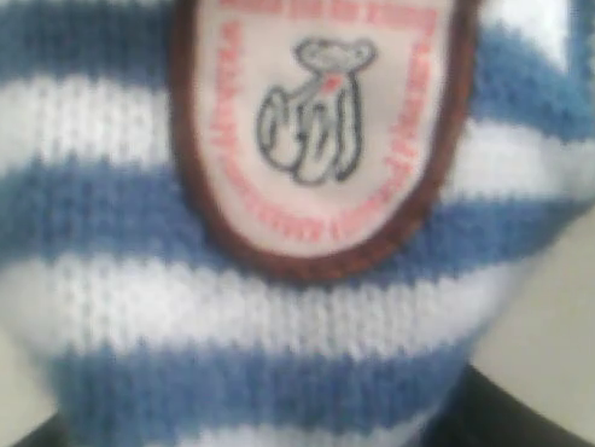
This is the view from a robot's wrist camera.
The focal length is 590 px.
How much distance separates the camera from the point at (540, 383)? About 22.8 cm from the camera.
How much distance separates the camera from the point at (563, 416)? About 22.8 cm from the camera.
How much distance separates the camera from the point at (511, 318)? About 22.7 cm from the camera.
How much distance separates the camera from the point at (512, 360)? About 22.8 cm from the camera.
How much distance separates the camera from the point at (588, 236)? About 22.1 cm from the camera.
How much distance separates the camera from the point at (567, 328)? About 22.6 cm from the camera.
